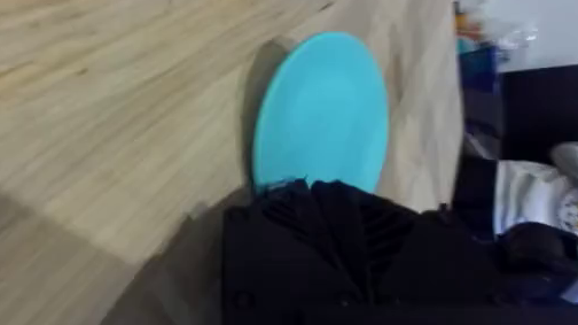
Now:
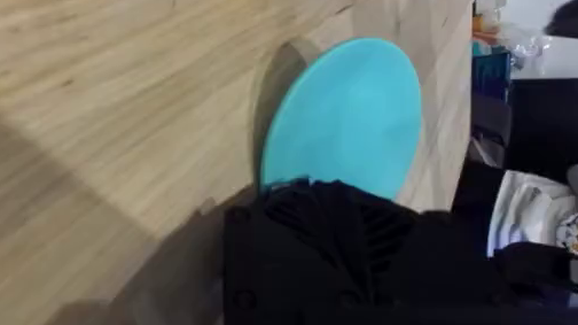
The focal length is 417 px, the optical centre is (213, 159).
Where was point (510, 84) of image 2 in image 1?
[498, 77]
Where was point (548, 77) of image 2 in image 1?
[536, 67]
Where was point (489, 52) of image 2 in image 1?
[474, 48]
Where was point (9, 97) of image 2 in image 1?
[34, 83]
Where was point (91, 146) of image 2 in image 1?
[106, 129]
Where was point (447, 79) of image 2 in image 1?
[435, 73]
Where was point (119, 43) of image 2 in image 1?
[125, 36]
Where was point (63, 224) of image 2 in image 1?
[87, 200]
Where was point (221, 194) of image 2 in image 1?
[227, 178]
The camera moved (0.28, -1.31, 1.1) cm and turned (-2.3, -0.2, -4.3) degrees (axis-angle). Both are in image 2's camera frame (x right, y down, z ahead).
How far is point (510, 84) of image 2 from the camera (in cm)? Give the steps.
Match in image 1: (498, 77)
Lens distortion: small
Corrected for the turn = (498, 77) rotated by (2.3, 0.2, 4.3) degrees = (508, 81)
Shift in y = 81 - 84 = -3 px, too small to triangulate
Depth ≈ 196.3 cm
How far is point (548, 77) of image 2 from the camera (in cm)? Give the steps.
Match in image 1: (536, 67)
Lens distortion: small
Corrected for the turn = (536, 67) rotated by (2.3, 0.2, 4.3) degrees = (548, 74)
Shift in y = 74 - 77 = -3 px, too small to triangulate
Depth ≈ 201.2 cm
